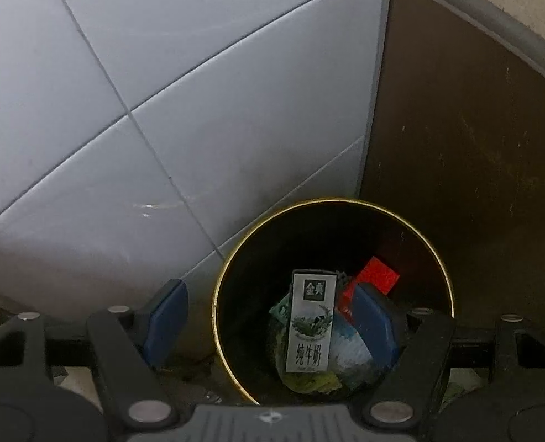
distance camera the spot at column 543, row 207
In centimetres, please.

Its depth is about 30.1 centimetres.

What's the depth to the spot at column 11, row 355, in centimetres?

Looks like 7.9 centimetres.

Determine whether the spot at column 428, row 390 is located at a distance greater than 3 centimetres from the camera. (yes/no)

Yes

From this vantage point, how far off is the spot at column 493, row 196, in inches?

Maybe 14.0 inches.

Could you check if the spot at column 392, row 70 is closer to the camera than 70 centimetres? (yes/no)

Yes

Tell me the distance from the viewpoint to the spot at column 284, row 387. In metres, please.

It's about 0.501 metres away.

